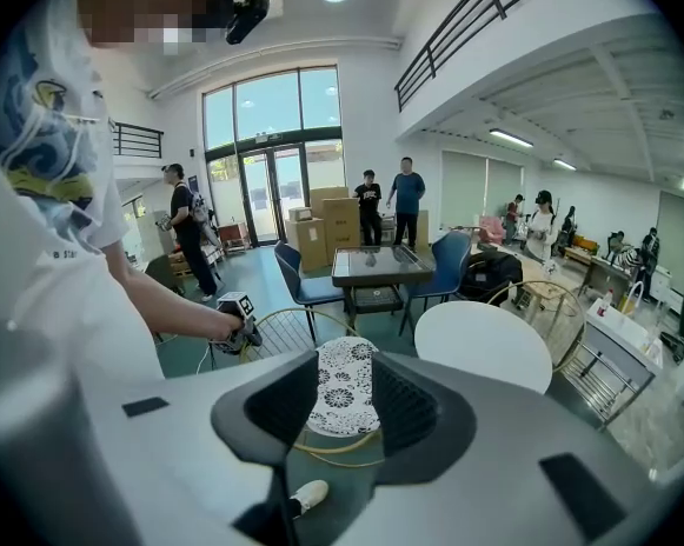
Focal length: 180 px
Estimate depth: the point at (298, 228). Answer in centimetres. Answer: 265.7 cm
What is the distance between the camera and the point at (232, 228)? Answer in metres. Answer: 4.052 m
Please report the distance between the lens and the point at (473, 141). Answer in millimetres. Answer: 3540 mm
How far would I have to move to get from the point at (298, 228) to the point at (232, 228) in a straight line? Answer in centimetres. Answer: 256.0 cm
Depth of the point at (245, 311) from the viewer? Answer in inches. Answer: 18.6 in
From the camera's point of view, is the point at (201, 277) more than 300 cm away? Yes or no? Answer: no
